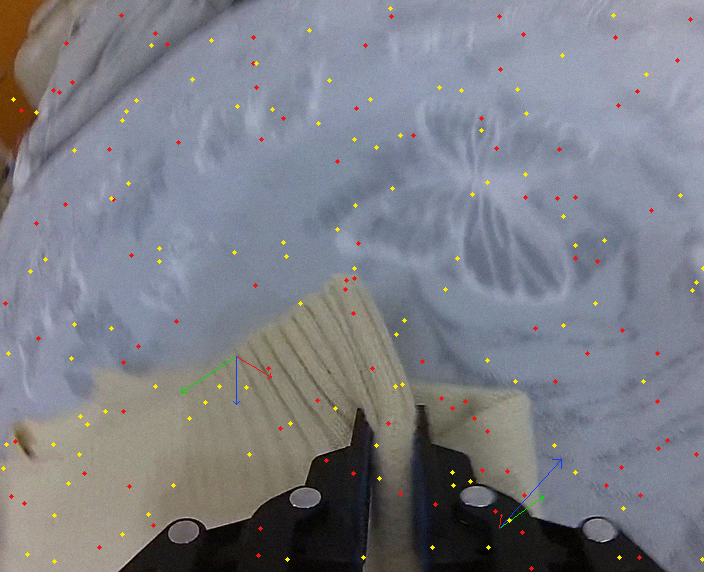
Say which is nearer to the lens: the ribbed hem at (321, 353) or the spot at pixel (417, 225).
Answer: Depth-wise, of the ribbed hem at (321, 353) and the spot at pixel (417, 225), the nearer is the ribbed hem at (321, 353).
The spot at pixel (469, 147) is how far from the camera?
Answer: The distance between the lens and the spot at pixel (469, 147) is 19.1 cm.
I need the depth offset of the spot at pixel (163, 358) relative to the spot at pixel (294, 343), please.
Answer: Relative to the spot at pixel (294, 343), the spot at pixel (163, 358) is further back by 5.0 cm.
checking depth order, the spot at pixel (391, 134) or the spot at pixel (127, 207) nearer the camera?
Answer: In this photo, of the spot at pixel (391, 134) and the spot at pixel (127, 207), the one closer to the camera is the spot at pixel (391, 134).
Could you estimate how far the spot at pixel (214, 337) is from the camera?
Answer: The photo places the spot at pixel (214, 337) at a depth of 19.6 cm.
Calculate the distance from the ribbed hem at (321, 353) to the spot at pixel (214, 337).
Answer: Straight-line distance, the ribbed hem at (321, 353) to the spot at pixel (214, 337): 7.7 cm.
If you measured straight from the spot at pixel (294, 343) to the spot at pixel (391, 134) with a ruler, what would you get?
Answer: The direct distance between the spot at pixel (294, 343) and the spot at pixel (391, 134) works out to 13.5 cm.
